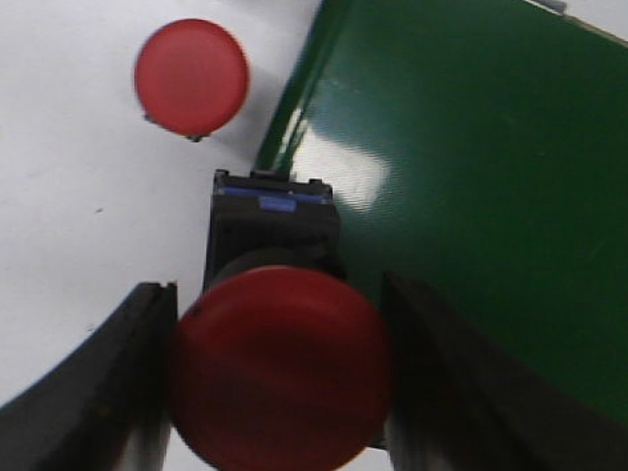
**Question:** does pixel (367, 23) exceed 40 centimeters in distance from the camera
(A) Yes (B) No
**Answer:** B

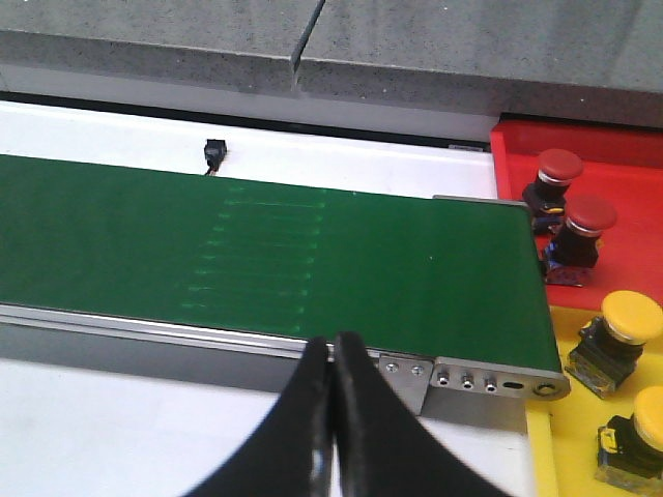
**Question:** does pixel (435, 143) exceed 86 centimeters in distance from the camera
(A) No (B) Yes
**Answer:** A

